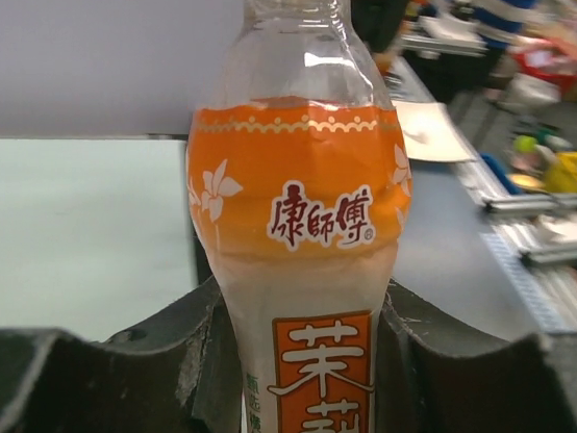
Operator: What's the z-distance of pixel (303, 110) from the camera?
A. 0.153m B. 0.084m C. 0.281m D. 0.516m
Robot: B. 0.084m
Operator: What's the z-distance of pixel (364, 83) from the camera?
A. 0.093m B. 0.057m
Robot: A. 0.093m
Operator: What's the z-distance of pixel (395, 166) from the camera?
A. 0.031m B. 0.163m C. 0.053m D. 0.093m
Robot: D. 0.093m
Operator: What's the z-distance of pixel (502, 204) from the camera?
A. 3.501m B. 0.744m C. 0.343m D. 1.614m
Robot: B. 0.744m
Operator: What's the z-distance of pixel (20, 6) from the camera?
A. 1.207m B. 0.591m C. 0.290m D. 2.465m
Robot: B. 0.591m
